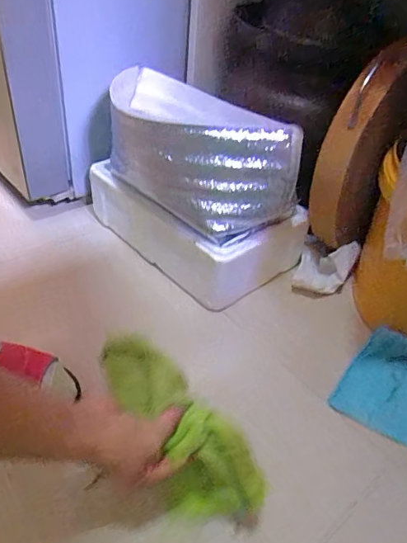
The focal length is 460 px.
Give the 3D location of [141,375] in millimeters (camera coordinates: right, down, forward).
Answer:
(-61, 103, 452)

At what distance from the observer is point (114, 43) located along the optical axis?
28.79 inches

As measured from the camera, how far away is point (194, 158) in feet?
1.97

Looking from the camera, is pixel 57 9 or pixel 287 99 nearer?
pixel 57 9

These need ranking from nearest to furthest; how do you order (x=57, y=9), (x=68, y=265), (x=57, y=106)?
1. (x=57, y=9)
2. (x=57, y=106)
3. (x=68, y=265)

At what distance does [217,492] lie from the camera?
0.44m

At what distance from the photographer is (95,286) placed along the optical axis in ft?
2.62

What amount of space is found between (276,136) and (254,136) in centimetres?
3.2

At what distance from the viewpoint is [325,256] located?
739 millimetres

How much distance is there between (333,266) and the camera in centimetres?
73.3

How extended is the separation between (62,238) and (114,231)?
10.0 centimetres

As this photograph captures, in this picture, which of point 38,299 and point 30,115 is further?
point 38,299

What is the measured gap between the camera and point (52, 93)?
720 millimetres

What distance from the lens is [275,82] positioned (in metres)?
0.75

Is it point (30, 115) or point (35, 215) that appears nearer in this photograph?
point (30, 115)

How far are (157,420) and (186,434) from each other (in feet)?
0.10

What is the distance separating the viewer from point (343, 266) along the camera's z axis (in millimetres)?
717

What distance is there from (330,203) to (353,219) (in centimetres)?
4.4

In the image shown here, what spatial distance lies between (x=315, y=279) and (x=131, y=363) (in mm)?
400

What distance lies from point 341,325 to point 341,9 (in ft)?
1.51

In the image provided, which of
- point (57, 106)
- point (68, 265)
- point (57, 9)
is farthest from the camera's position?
point (68, 265)

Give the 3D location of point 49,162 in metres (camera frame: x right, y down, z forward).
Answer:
(-0.256, -0.181, 0.768)

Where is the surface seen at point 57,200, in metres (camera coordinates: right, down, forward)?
(-0.262, -0.128, 0.830)
